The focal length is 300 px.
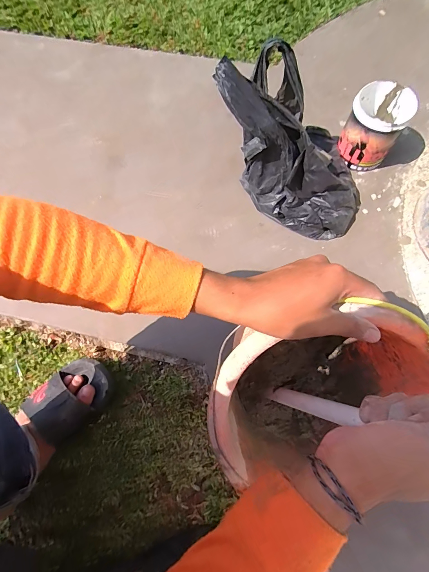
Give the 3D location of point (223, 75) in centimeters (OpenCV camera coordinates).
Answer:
(1.3, -31.7, 46.2)

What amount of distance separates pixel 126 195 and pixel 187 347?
14.37 inches

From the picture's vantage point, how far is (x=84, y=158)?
2.331 ft

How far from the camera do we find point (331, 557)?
0.21 m

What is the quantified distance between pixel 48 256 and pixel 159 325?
1.174 ft

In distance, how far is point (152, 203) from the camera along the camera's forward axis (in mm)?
675

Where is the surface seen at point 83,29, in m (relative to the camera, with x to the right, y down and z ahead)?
(-0.383, -0.748, 0.894)

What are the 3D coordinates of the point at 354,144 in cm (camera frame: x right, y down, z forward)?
(28.5, -28.7, 62.0)

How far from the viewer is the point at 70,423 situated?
51.6cm

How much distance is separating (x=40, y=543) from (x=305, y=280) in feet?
2.03

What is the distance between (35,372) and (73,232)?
469mm

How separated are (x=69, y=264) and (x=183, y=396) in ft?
1.31

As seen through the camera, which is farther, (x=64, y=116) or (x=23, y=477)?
(x=64, y=116)

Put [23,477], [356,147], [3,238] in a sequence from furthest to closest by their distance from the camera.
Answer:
[356,147], [23,477], [3,238]

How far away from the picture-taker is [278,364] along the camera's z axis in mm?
487

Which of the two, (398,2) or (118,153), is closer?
(118,153)

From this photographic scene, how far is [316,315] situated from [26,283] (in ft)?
0.79

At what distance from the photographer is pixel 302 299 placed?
0.26m

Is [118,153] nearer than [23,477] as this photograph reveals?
No

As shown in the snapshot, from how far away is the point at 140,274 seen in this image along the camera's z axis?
248 millimetres

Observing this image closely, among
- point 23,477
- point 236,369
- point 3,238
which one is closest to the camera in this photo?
point 3,238

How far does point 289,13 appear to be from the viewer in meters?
0.87

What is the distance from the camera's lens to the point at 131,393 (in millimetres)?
578
